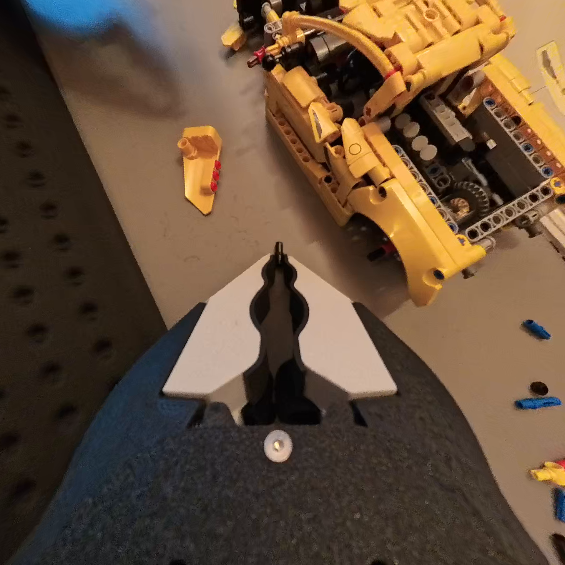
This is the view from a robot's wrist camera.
**Depth comparison between point (513, 215) and point (359, 94): which is farther?**
Point (359, 94).

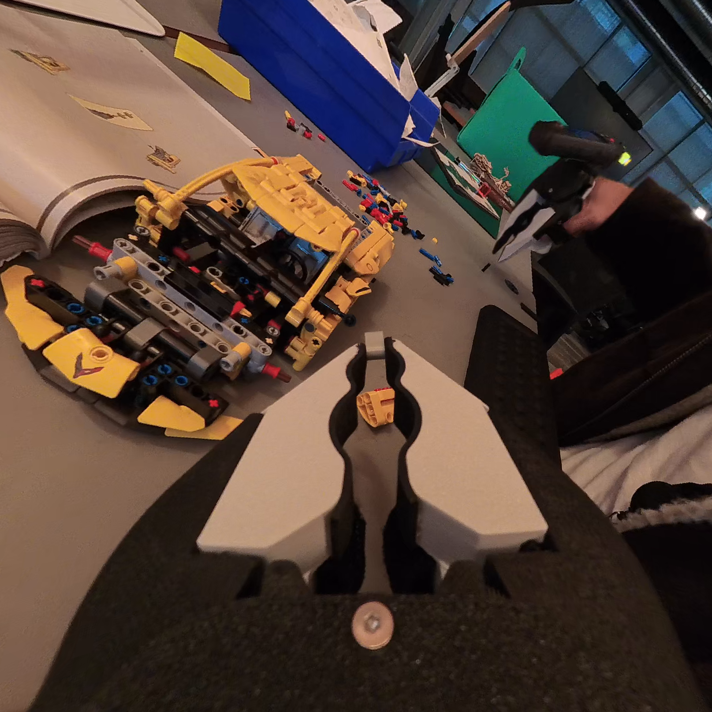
**Depth comparison between point (382, 64) and point (686, 502): which is farther?**
Point (382, 64).

